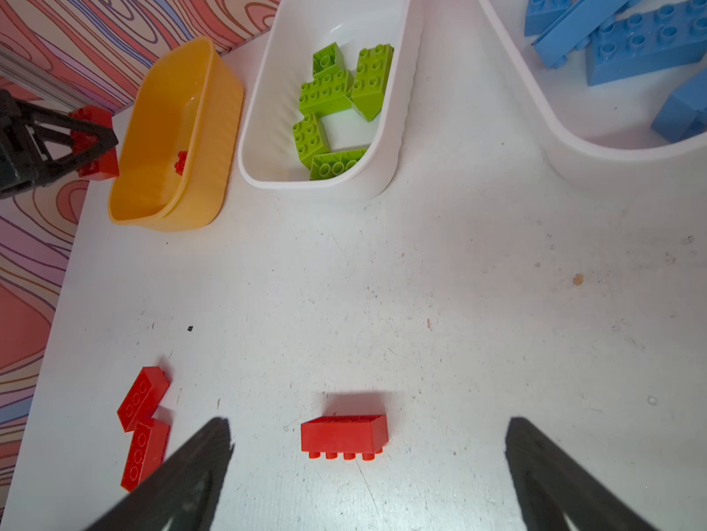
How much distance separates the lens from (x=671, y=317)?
0.176 m

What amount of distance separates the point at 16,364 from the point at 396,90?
77.5 centimetres

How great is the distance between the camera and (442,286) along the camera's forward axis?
24.7 centimetres

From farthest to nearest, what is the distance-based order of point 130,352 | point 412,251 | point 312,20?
point 130,352 → point 312,20 → point 412,251

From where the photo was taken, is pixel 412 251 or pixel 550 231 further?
pixel 412 251

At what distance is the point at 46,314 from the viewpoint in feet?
1.960

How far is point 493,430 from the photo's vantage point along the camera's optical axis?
207 millimetres

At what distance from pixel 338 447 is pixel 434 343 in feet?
0.340

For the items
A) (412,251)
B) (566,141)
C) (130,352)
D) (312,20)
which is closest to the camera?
(566,141)

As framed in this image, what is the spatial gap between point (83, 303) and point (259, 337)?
40.9 cm

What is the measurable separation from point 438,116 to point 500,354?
20.9cm

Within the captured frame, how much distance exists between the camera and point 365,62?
28.3 centimetres

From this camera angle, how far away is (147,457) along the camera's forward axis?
0.336 metres

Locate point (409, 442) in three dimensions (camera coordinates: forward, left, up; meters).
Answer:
(0.232, -0.044, -0.130)

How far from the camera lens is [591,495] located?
62mm

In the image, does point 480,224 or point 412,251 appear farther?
point 412,251

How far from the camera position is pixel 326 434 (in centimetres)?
23.2

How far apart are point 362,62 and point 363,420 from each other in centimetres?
29.8

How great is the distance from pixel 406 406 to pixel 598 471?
0.125 meters

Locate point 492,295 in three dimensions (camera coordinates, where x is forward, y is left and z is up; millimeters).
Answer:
(227, -108, -22)

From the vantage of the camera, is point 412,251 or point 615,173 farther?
point 412,251

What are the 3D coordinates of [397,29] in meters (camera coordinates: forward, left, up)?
(0.325, -0.049, 0.243)

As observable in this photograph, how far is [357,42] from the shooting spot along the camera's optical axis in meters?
0.351
